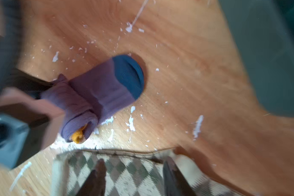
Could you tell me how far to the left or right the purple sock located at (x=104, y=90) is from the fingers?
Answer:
Approximately 4.4cm to the left.
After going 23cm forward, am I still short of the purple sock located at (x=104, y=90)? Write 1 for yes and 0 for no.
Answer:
0
